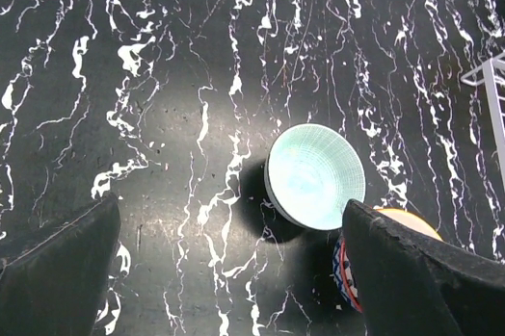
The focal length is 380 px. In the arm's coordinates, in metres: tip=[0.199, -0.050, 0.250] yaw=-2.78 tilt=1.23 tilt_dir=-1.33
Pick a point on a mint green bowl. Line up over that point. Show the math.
Mint green bowl: pixel (314, 173)
Where the gripper would land: (152, 255)
Error right in the picture ≈ 0.164 m
Error up in the picture ≈ 0.090 m
Picture right, in the arm's axes = (cos(yaw), sin(yaw)) = (cos(-2.78), sin(-2.78)) = (-0.935, -0.354)
Picture up, in the arm's axes = (-sin(yaw), cos(yaw)) = (0.354, -0.935)
Move = error right × picture right + error up × picture up = 0.164 × (-0.935, -0.354) + 0.090 × (0.354, -0.935) = (-0.121, -0.142) m
New position = tip + move = (0.199, -0.050) + (-0.121, -0.142) = (0.078, -0.192) m
Distance to move = √((-0.121)² + (-0.142)²) = 0.187 m
Lined up to begin with (within 0.02 m)? 0.187 ≥ 0.02, so no
